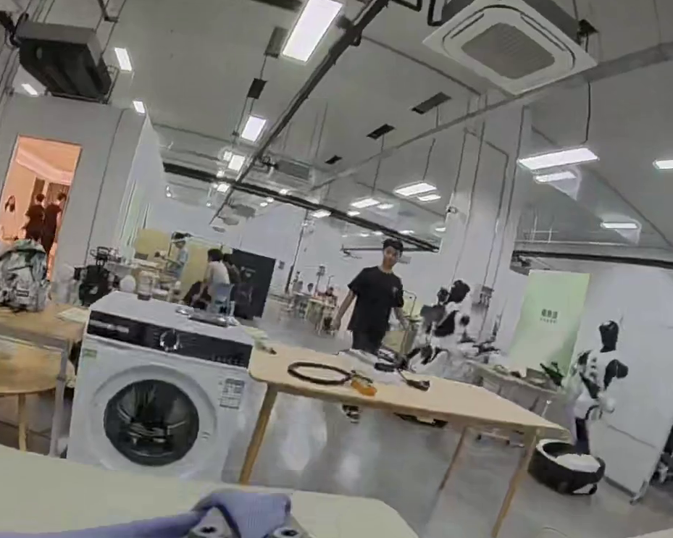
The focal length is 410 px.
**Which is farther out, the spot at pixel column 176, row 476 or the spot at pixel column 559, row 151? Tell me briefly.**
I'd go with the spot at pixel column 559, row 151.

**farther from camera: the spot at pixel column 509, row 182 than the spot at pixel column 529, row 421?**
Yes

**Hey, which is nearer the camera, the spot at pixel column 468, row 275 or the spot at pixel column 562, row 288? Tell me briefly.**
The spot at pixel column 562, row 288.

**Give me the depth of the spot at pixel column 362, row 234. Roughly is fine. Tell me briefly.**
That's 8.9 m.

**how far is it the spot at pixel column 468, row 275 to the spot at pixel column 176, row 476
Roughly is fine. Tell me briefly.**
I'd say 6.1 m.

